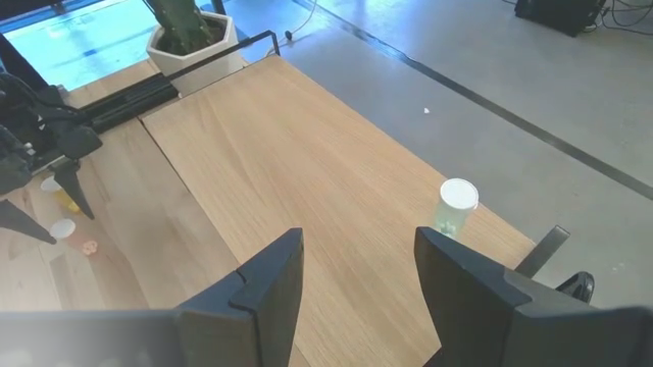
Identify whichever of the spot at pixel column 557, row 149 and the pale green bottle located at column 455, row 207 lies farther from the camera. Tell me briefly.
The spot at pixel column 557, row 149 lies farther out.
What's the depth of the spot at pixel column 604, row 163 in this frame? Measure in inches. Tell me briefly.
Depth: 61.1 inches.
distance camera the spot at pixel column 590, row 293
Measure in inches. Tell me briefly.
About 13.6 inches.
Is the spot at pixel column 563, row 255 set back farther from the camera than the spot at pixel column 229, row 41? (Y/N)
Y
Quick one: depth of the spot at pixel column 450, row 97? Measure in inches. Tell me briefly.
I'd estimate 75.5 inches.
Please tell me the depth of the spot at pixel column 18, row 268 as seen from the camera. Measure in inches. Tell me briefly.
The depth is 17.7 inches.
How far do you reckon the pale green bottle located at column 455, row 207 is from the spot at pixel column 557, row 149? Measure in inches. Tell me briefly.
approx 68.8 inches
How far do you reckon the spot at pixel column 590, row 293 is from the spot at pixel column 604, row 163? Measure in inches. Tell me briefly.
Around 62.7 inches.
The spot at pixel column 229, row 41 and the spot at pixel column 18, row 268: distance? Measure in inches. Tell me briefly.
Looks like 17.3 inches.
